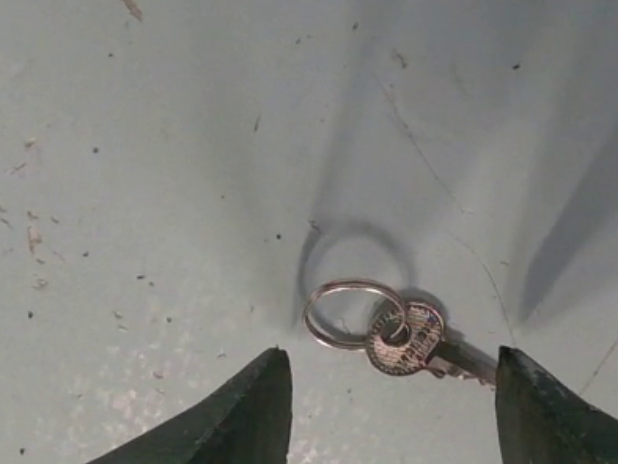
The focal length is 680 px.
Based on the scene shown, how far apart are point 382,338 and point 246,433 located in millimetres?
60

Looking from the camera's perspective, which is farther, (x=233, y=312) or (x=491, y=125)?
(x=233, y=312)

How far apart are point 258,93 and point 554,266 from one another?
71 millimetres

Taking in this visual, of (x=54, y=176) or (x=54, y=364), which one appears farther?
(x=54, y=364)

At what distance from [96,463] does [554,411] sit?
0.065 metres

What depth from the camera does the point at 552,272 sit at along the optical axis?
0.463 ft

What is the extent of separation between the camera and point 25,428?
0.176m

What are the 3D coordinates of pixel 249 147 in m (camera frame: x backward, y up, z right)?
(-0.136, 0.016, -0.011)

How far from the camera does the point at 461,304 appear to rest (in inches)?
5.79

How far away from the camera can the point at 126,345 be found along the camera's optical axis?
16.1 centimetres

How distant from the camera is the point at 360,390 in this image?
16.1 cm

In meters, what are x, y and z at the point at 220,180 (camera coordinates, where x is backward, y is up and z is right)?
(-0.140, 0.010, -0.017)

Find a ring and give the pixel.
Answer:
[356, 283]

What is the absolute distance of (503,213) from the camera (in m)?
0.137

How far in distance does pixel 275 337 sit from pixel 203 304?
0.018 m

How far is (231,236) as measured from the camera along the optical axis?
5.72 inches

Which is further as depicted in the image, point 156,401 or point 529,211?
point 156,401

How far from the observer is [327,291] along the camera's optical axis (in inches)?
5.84
